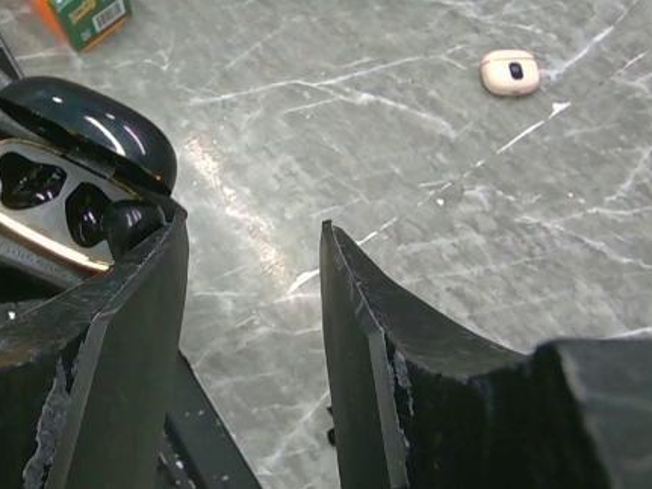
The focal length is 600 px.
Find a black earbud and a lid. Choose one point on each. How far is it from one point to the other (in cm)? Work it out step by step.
Black earbud: pixel (34, 183), depth ≈ 16.1 cm
Lid: pixel (73, 115), depth ≈ 14.7 cm
Offset across the image ≈ 2.3 cm
Depth offset = 16.1 - 14.7 = 1.4 cm
Straight-line distance = √(offset across the image² + depth offset²) = √(2.3² + 1.4²) = 2.7 cm
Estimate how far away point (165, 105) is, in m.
0.560
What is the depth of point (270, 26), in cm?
60.1
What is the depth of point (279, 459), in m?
0.441
